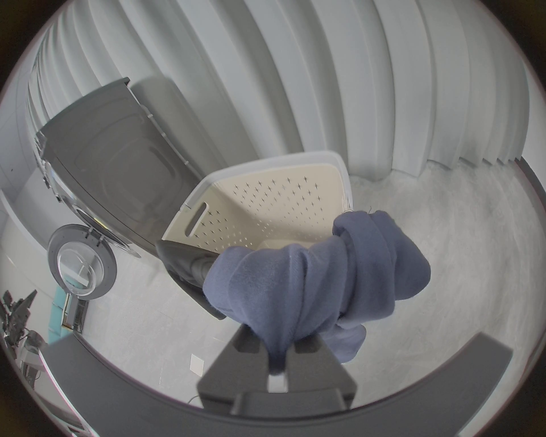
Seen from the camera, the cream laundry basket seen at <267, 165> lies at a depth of thirteen inches.
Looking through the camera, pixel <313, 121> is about eighteen inches away.
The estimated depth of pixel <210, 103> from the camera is seventeen inches.
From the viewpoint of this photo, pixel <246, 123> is twenty-one inches away.
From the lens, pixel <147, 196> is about sixteen inches away.
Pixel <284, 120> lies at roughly nineteen inches from the camera.
